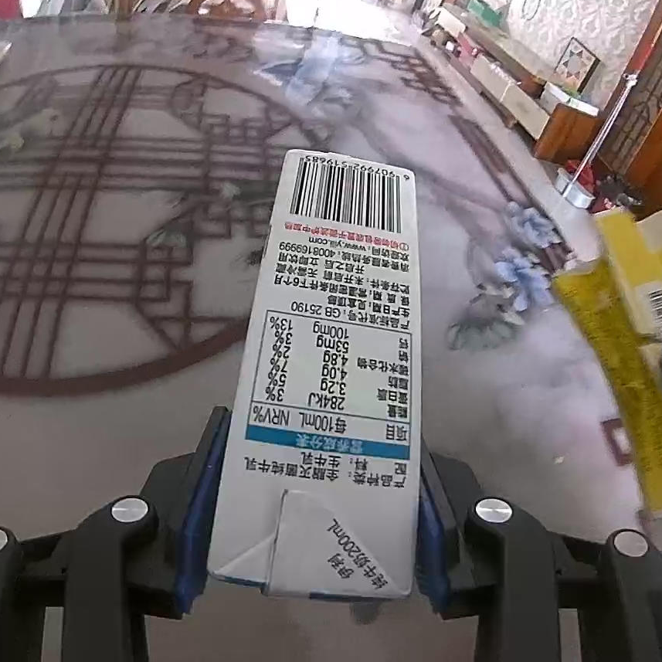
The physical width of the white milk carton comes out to 1.5 in.
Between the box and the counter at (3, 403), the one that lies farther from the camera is the counter.
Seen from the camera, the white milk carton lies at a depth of 3.8 in.
